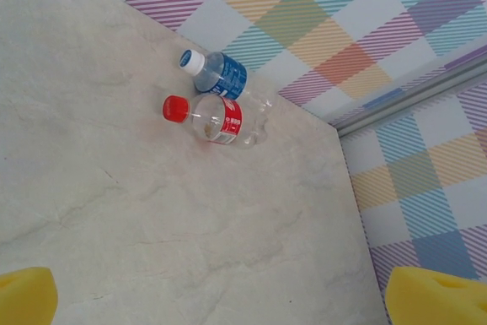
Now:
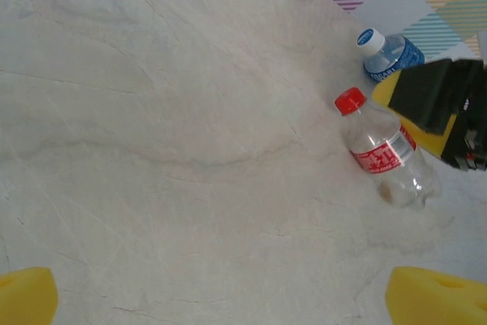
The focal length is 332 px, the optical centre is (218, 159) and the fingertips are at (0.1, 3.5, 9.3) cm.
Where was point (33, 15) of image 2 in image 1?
out of view
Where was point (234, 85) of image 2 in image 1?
[22, 142]
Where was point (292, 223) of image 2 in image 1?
[113, 279]
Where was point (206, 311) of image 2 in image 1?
out of view
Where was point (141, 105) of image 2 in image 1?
out of view
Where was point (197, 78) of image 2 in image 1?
out of view
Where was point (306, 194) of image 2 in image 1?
[129, 241]
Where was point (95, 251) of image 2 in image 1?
out of view
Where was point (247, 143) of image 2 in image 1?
[44, 207]
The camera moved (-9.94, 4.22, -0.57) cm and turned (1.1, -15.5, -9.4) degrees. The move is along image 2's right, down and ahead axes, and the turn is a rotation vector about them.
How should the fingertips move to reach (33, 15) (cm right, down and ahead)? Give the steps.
In image 1: out of view, so can't triangulate
Depth: about 23.2 cm
Right of the camera: about -13.1 cm
Down from the camera: about -10.2 cm
From the fingertips = (right, down, depth) - fingertips = (-13.1, -10.2, 23.2) - (0.1, 3.5, 9.3) = (-13.2, -13.7, 13.9) cm
Between the fingers? no
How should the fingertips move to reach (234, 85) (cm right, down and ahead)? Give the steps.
In image 1: (22, 142)
Lens distortion: small
With the camera's turn undone = (22, 142) rotated by (-1.1, 15.5, 9.4) degrees = (133, 128)
Disparity in x = 133 - 234 = -101 px
Pixels from centre = 133 - 218 = -85 px
Depth = (focal length * move right - pixels from centre * move ahead) / disparity = (332 * (-9.94) - (-85) * (-0.57)) / (-101) = (-3300.08 - 48.45) / (-101) = -3348.53 / (-101) = 33.2 cm
Right of the camera = (x - centre x) * depth / focal length = (234 - 218) * 33.2 / 332 = 1.6 cm
Down from the camera = (y - centre y) * depth / focal length = (85 - 159) * 33.2 / 332 = -7.4 cm
From the fingertips = (right, down, depth) - fingertips = (1.6, -7.4, 33.2) - (0.1, 3.5, 9.3) = (1.5, -10.9, 23.9) cm
Between the fingers? no
